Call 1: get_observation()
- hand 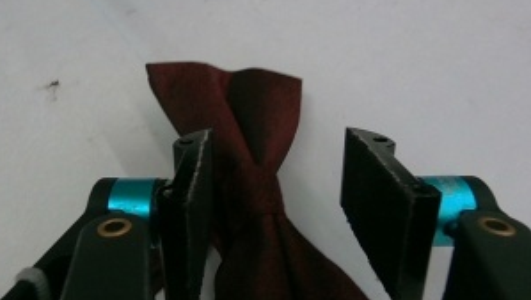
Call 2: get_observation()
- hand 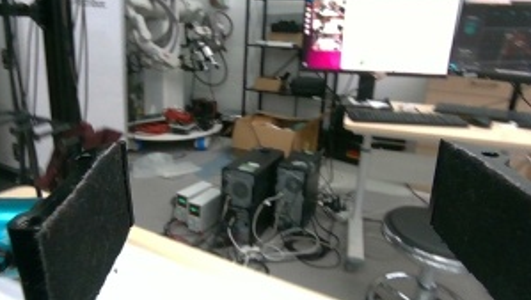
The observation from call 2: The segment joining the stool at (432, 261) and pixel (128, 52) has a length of 280.0 centimetres.
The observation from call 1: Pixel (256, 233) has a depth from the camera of 9.8 centimetres.
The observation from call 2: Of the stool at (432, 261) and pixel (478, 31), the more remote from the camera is pixel (478, 31).
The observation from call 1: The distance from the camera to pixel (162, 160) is 13.9 centimetres.
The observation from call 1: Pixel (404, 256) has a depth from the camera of 7.4 centimetres.
